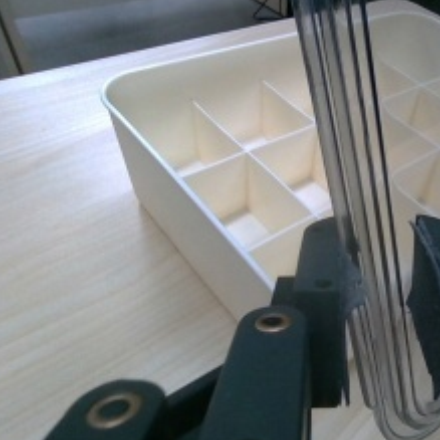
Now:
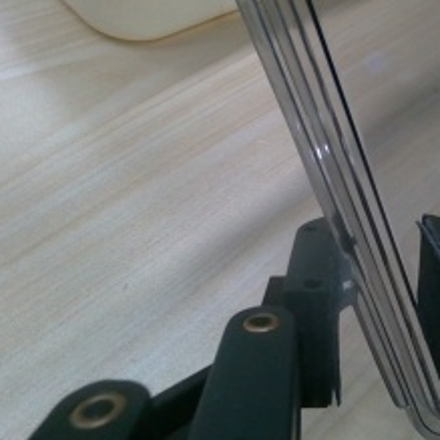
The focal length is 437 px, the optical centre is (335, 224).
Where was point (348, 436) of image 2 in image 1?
out of view
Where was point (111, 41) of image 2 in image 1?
hidden
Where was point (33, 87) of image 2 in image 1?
out of view
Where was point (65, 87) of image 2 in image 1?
out of view
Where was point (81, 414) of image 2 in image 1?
on the gripper
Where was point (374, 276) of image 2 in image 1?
moved
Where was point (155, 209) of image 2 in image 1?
out of view
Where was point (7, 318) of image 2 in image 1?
out of view
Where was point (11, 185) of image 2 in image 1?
out of view
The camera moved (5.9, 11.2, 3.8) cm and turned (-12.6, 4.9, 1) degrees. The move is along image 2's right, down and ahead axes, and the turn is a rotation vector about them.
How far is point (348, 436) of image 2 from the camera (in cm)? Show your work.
Match in image 1: out of view, so can't triangulate
Depth ≈ 13.4 cm
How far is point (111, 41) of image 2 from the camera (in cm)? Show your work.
Match in image 1: hidden, so can't triangulate
Depth ≈ 19.4 cm
